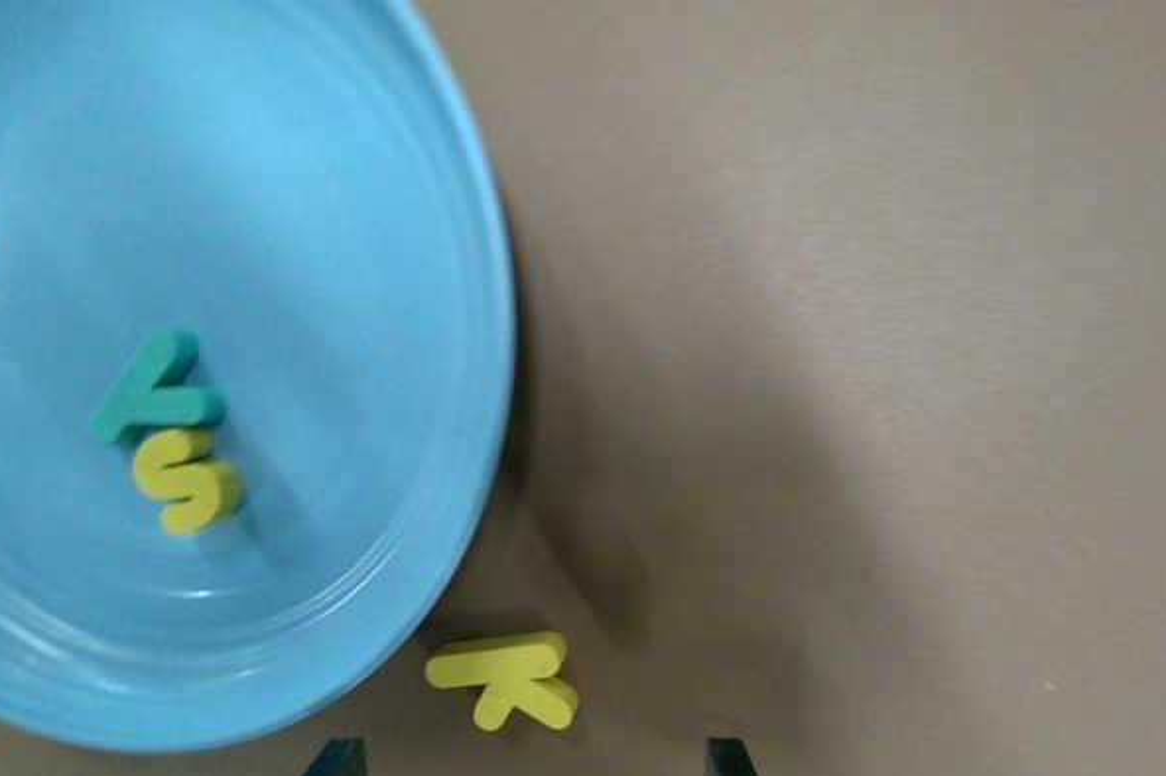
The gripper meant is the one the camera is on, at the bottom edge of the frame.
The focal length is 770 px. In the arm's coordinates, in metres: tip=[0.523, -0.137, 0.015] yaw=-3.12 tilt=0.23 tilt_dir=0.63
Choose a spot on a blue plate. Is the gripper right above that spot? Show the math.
Blue plate: at (255, 176)
Going straight down, the gripper lands at: (553, 727)
Offset right in the image ≈ -0.068 m
Offset up in the image ≈ 0.128 m
Image right, in the arm's axes = (cos(yaw), sin(yaw)) = (cos(-3.12), sin(-3.12)) = (-1.000, -0.022)
Image up, in the arm's axes = (-sin(yaw), cos(yaw)) = (0.022, -1.000)
Move = offset right × image right + offset up × image up = -0.068 × (-1.000, -0.022) + 0.128 × (0.022, -1.000) = (0.071, -0.127) m
Goal = tip + move = (0.523, -0.137) + (0.071, -0.127) = (0.594, -0.264) m
Length of the move = √(0.071² + (-0.127)²) = 0.145 m
Lined up (within 0.02 m)? 0.145 ≥ 0.02, so no
